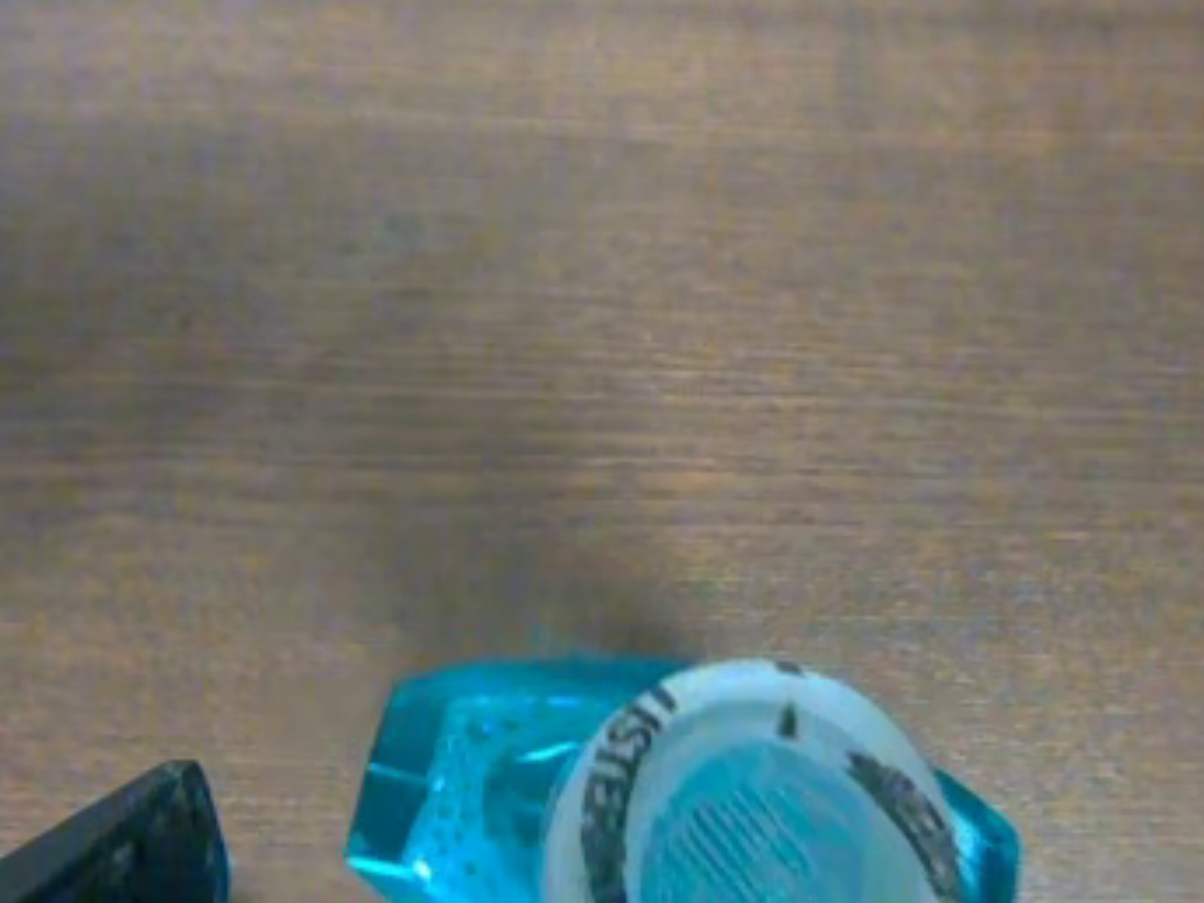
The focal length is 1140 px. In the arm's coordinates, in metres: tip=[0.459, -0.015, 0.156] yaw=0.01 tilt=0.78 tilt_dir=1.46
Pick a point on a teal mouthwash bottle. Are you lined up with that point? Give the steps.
Teal mouthwash bottle: at (687, 866)
Going straight down, the gripper lands at: (694, 825)
Gap right in the picture ≈ -0.002 m
Gap up in the picture ≈ -0.003 m
Picture right, in the arm's axes = (cos(yaw), sin(yaw)) = (cos(0.01), sin(0.01)) = (1.000, 0.010)
Picture up, in the arm's axes = (-sin(yaw), cos(yaw)) = (-0.010, 1.000)
Move = gap right × picture right + gap up × picture up = -0.002 × (1.000, 0.010) + (-0.003) × (-0.010, 1.000) = (-0.002, -0.003) m
New position = tip + move = (0.459, -0.015) + (-0.002, -0.003) = (0.457, -0.018) m
Length of the move = √((-0.002)² + (-0.003)²) = 0.004 m
Lined up (within 0.02 m)? 0.004 < 0.02, so yes
